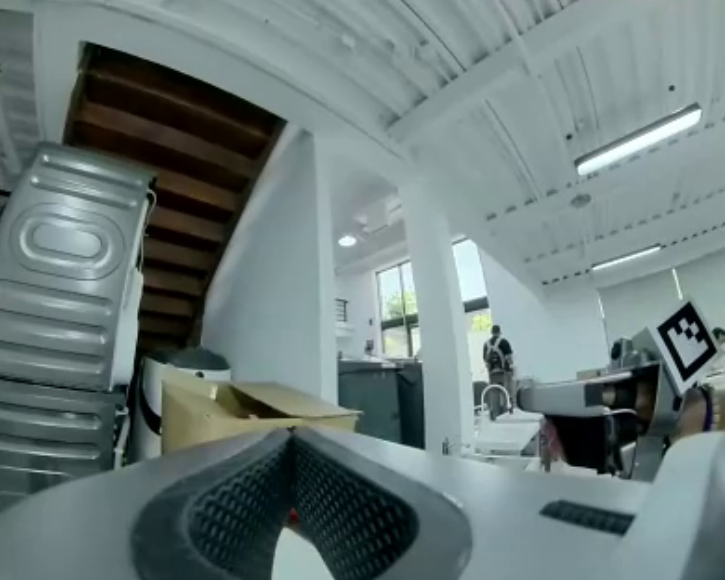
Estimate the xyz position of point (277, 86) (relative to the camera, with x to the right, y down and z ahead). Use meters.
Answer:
(-0.391, -1.102, 1.269)

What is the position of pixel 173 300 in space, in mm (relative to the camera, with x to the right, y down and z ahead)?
(-1646, 89, 2096)

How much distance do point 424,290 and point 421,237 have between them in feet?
1.327

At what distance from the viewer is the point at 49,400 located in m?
0.444

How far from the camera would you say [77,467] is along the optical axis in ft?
1.494

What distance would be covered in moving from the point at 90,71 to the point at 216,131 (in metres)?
0.830

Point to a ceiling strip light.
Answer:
(636,140)

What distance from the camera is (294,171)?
1716 mm

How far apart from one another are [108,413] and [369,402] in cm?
125.0

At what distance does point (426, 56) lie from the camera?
1.496 metres

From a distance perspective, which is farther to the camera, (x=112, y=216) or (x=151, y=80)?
(x=151, y=80)

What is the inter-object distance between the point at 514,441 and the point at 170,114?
306.6 cm

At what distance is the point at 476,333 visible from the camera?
664.7 centimetres

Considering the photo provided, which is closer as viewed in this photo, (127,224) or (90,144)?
(127,224)

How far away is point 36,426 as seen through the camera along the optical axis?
393 millimetres

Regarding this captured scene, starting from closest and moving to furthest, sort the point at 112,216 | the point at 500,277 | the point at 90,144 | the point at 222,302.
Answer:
the point at 112,216 < the point at 90,144 < the point at 222,302 < the point at 500,277

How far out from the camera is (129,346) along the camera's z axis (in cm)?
72.0

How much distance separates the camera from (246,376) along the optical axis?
63.93 inches
